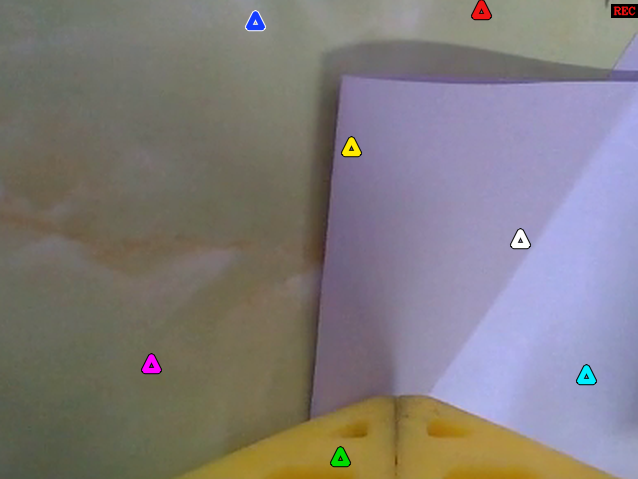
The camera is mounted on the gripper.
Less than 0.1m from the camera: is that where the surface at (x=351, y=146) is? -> yes
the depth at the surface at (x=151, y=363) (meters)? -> approx. 0.071m
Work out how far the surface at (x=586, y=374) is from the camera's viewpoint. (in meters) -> approx. 0.133m
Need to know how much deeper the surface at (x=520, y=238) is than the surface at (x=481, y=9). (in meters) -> approx. 0.020m
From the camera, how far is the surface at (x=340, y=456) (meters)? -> approx. 0.075m
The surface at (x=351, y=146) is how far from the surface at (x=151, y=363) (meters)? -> approx. 0.033m
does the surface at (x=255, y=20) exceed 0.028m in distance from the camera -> yes
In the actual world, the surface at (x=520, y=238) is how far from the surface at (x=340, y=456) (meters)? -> approx. 0.051m
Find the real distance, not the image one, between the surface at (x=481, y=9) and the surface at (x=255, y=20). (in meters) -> approx. 0.037m
